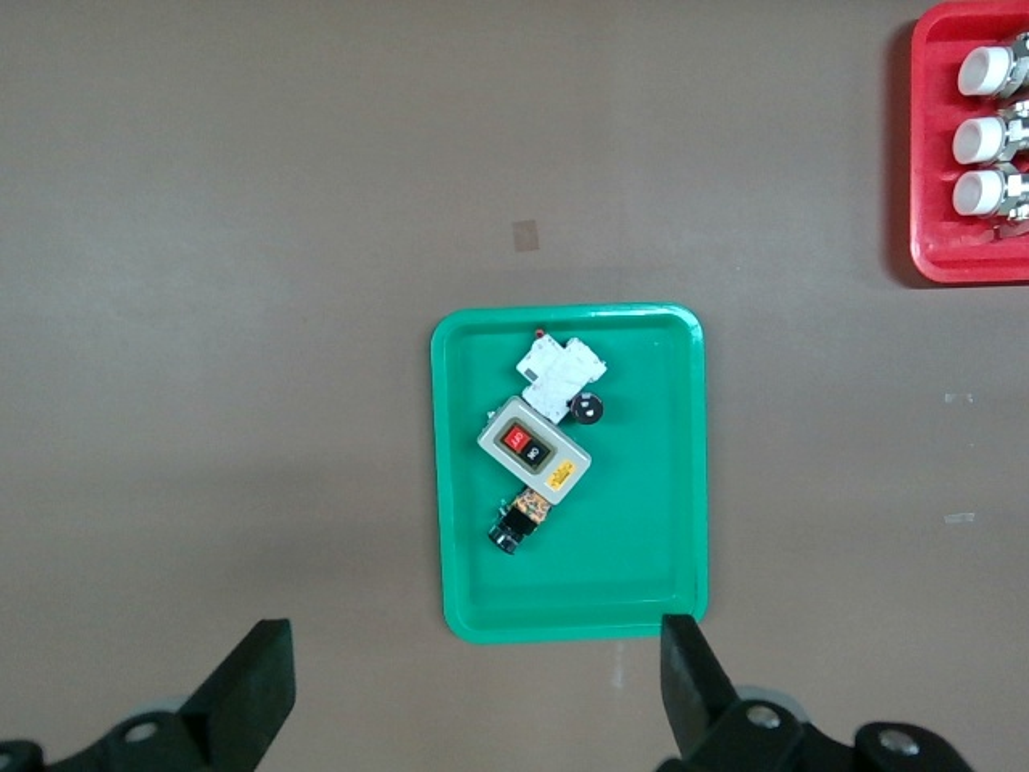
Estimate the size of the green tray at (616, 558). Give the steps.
True size ≈ 33.0 cm
Edges: (565, 306), (577, 639)
Size in pixels = √((577 - 565)² + (639 - 306)²) = 333 px
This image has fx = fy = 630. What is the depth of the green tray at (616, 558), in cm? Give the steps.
Distance from the camera = focal length · true size / size in pixels = 630 · 33.0 / 333 = 62.4 cm
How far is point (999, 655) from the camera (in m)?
0.66
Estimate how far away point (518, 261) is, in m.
0.62
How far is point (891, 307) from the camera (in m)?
0.63
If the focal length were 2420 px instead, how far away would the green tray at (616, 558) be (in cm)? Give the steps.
Distance from the camera = focal length · true size / size in pixels = 2420 · 33.0 / 333 = 239.8 cm
